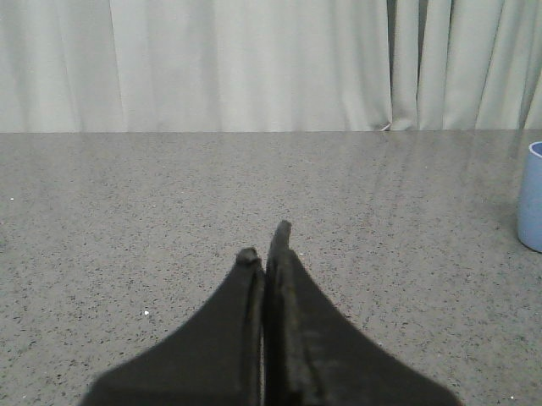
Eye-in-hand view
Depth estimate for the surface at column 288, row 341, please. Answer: 77 millimetres
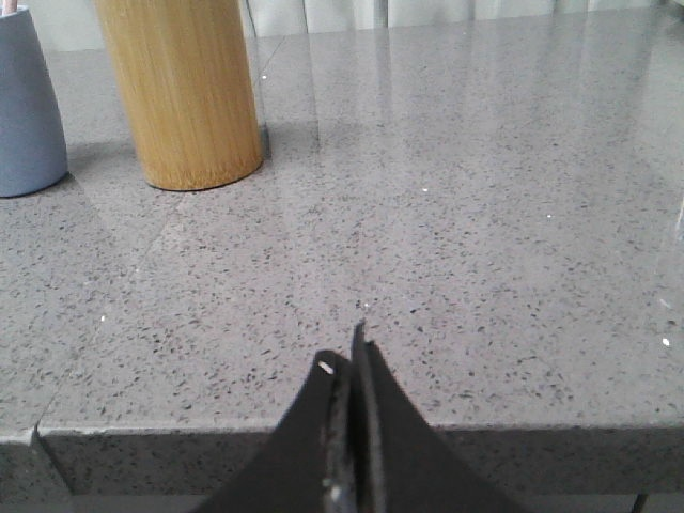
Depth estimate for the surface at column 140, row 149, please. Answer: 320 millimetres
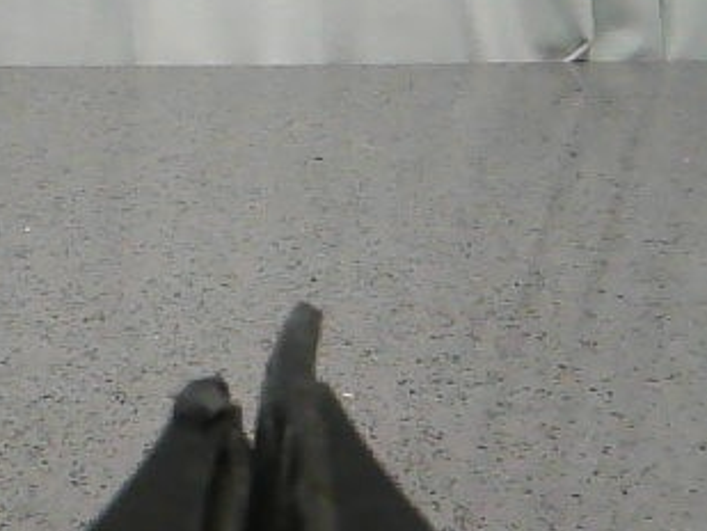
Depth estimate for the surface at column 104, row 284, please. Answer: 514 millimetres
